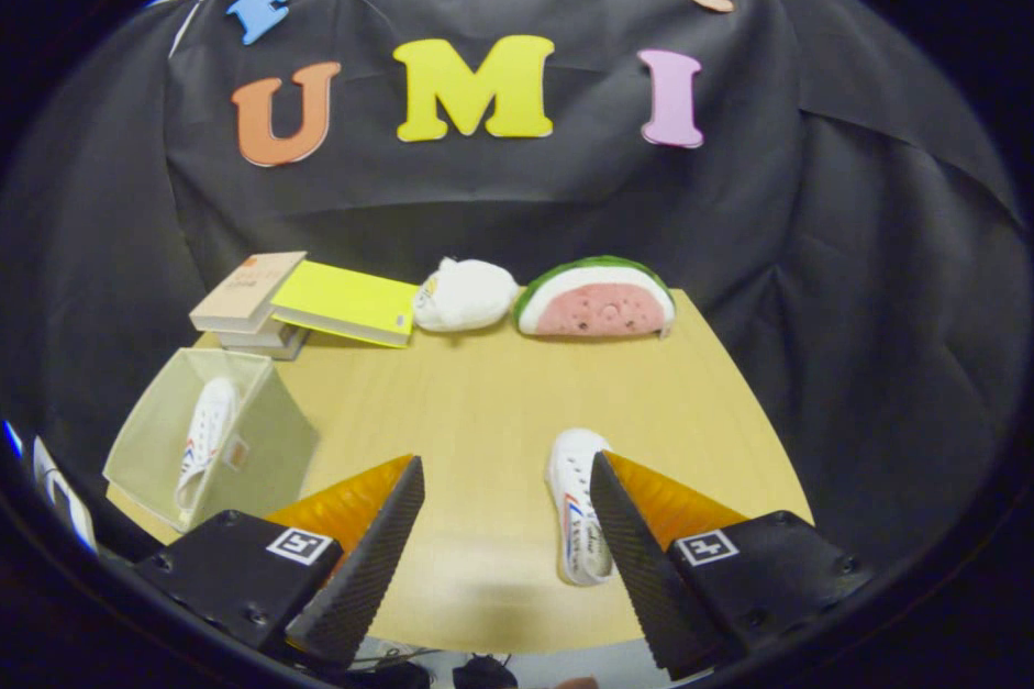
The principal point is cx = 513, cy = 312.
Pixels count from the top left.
Operator: What is the 3D position of the white shoe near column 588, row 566 relative to the camera, given as x, y, z in inches with axes x forward, y left, z up?
Robot: (8.9, -2.6, -10.0)
Operator: What is the position of the white plush toy expressed in the camera frame? Axes: x forward, y left, z up. Answer in inches.
Robot: (23.7, 3.2, 1.6)
